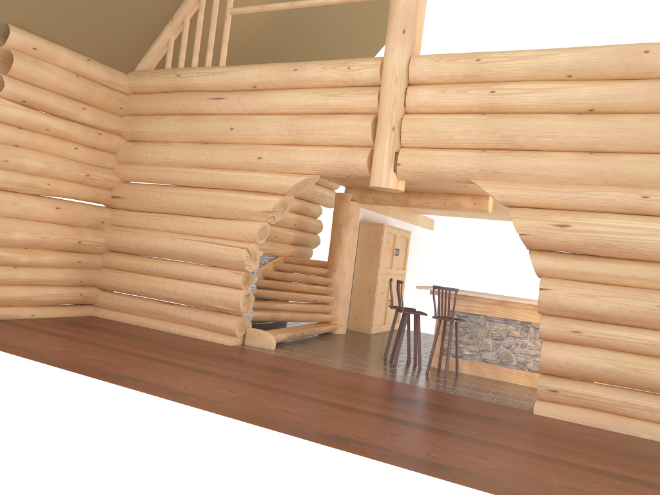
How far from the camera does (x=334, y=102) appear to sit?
8.43m

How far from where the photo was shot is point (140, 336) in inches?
345

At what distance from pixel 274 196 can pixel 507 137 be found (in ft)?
11.7

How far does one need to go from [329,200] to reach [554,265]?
7.45m

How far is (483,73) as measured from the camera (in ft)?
24.6

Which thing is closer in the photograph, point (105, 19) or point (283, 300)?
point (105, 19)

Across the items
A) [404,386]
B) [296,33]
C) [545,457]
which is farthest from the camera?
[296,33]

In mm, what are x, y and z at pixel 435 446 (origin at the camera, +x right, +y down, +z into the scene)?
(936, 1766, 5078)

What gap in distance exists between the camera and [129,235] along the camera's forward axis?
9.95m

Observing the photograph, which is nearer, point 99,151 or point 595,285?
point 595,285

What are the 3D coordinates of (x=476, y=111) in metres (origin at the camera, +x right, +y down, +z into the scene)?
(1.95, -1.80, 7.60)

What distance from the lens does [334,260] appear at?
1183cm

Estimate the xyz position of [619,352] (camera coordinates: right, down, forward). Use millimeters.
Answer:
(3312, 1208, 6549)

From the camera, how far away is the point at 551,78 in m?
7.19

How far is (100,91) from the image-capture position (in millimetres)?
9784

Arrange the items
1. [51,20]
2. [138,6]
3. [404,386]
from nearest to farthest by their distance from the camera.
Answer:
[404,386] < [51,20] < [138,6]

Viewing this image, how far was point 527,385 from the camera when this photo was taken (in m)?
8.49

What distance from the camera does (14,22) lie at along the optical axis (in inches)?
331

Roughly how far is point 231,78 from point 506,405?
254 inches

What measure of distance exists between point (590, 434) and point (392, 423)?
88.2 inches

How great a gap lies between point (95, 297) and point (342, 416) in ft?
20.7

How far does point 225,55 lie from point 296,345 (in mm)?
5044

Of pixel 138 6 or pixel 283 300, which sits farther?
pixel 283 300
